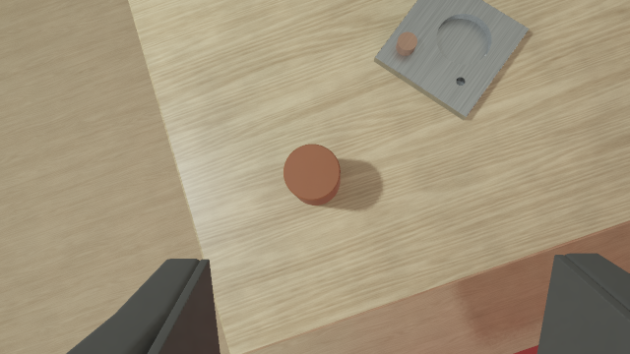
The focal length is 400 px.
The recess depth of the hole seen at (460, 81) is 0.7 centimeters.
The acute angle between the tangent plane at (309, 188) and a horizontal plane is 0 degrees.
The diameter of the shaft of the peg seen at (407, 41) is 1.5 centimeters.
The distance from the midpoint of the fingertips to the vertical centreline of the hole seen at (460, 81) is 15.5 centimeters.
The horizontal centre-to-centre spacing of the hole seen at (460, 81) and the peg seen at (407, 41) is 4.9 centimeters.
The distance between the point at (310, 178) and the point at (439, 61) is 14.0 centimeters.
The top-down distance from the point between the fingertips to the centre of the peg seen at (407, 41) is 16.5 centimeters.
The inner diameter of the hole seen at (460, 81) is 0.7 centimeters.
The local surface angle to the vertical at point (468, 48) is 90 degrees.
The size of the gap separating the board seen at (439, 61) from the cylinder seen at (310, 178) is 8.6 centimeters.
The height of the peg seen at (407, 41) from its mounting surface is 0.9 centimeters.
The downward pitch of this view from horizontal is 81 degrees.
